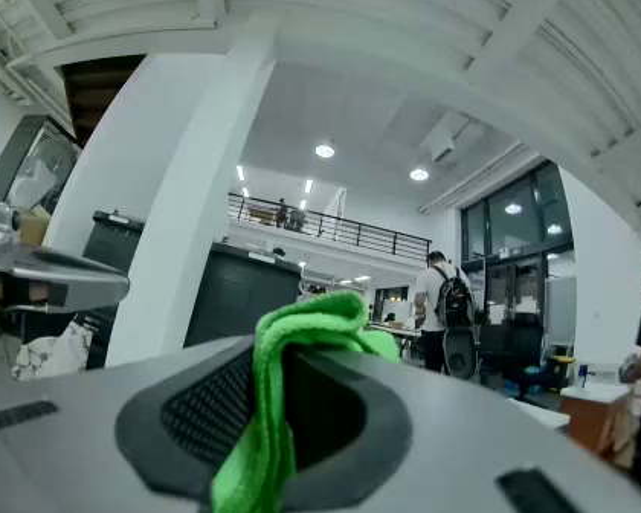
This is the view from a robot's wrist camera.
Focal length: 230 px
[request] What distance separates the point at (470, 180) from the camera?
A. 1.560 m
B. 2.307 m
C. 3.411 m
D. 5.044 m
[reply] D.
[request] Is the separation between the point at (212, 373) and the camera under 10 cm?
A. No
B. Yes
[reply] B.
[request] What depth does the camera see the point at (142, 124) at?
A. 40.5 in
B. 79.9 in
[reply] A.
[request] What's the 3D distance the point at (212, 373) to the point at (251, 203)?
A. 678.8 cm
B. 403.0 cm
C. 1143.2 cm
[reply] A.
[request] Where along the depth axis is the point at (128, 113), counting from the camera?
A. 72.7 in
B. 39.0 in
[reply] B.
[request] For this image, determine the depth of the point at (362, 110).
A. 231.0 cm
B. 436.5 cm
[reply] B.
